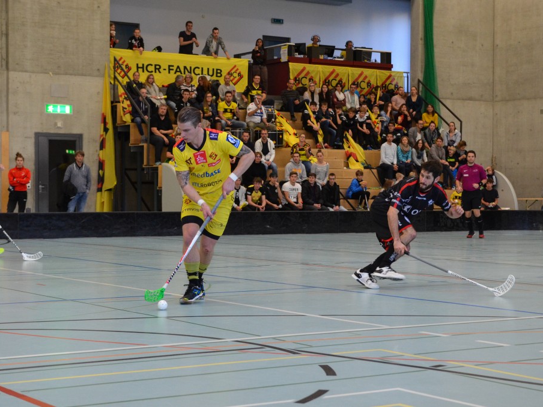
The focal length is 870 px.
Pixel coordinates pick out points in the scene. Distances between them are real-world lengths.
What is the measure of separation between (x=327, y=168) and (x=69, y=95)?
251 inches

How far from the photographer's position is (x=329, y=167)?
2167cm

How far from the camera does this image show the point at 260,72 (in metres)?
24.1

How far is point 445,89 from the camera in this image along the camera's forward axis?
2704 cm

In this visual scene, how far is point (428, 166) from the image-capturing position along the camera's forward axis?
7.89m

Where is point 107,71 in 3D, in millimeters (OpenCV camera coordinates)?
(-3964, -3194, 20939)

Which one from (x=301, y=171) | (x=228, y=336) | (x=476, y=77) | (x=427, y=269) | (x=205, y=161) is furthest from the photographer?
(x=476, y=77)

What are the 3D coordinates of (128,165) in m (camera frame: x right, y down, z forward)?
(-3.74, -0.98, 22.58)

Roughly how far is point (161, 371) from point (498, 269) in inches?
274

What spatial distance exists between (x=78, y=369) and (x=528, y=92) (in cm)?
2498

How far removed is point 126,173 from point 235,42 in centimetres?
824

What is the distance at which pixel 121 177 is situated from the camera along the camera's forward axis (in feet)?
73.4

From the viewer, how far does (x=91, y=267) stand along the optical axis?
10.3 metres

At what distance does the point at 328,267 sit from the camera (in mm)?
10552

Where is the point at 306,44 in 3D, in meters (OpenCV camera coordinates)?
(1.15, -5.29, 28.79)

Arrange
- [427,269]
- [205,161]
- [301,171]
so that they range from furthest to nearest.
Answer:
[301,171] > [427,269] > [205,161]

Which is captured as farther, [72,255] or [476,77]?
[476,77]

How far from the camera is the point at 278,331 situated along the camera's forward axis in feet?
18.3

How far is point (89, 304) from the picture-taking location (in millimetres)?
6849

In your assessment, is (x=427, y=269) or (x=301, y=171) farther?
(x=301, y=171)

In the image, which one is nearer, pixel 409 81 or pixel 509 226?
pixel 509 226

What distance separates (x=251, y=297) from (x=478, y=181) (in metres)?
11.0

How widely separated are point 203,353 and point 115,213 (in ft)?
42.1
